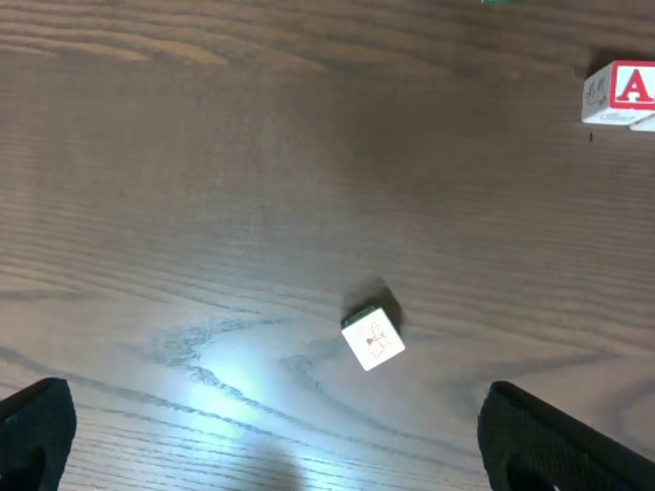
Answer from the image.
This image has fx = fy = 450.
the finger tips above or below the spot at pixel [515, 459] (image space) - Above.
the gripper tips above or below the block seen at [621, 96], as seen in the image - Below.
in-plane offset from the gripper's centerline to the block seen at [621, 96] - 21.3cm right; 3.7cm up.
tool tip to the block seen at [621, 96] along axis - 21.0cm.
